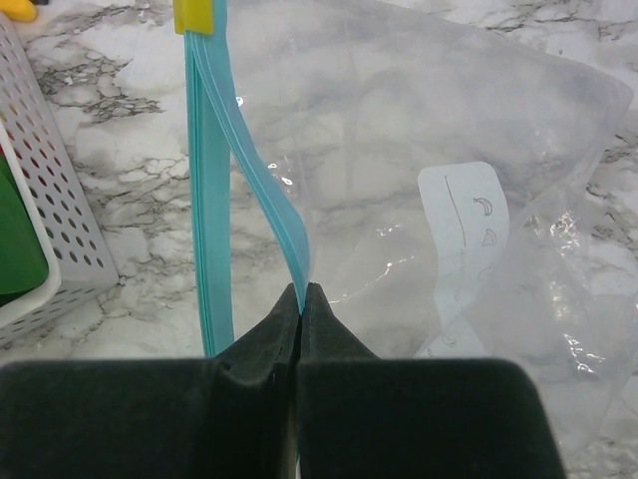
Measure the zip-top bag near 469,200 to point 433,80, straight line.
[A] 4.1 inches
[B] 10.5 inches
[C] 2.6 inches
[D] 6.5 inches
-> [A]
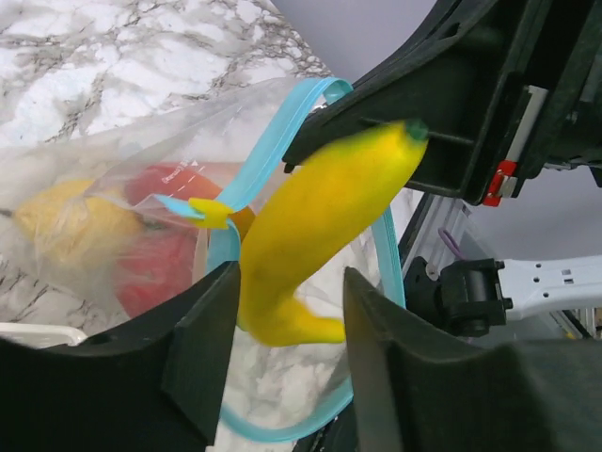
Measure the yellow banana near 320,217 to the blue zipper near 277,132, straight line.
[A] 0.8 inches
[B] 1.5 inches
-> [B]
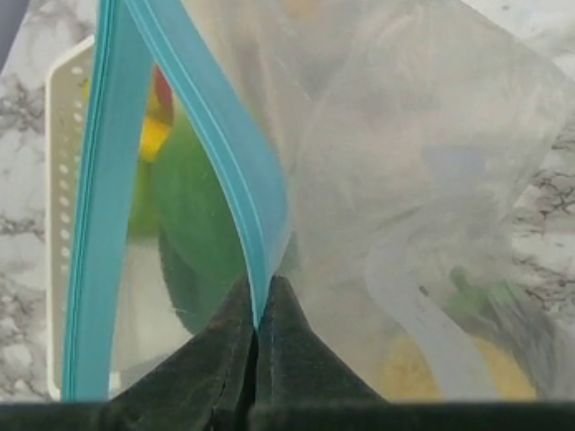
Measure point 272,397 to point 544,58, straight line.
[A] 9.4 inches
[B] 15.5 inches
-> [B]
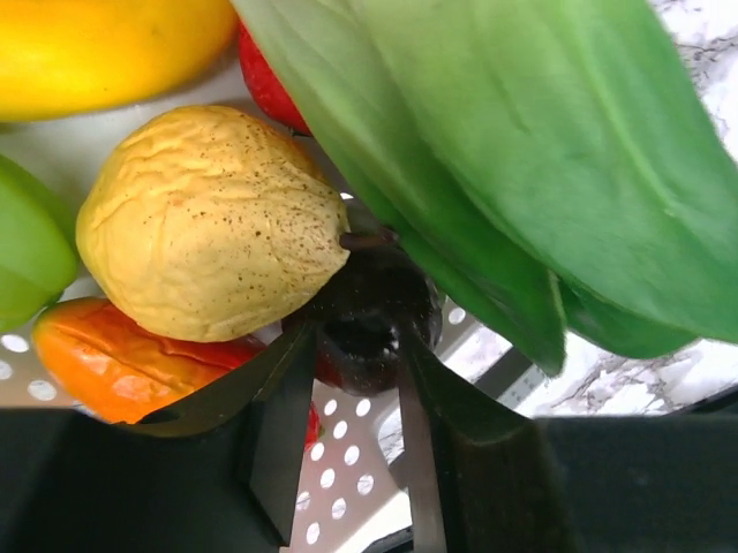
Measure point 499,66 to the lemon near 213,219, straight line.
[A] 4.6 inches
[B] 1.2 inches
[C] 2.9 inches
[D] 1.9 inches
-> [C]
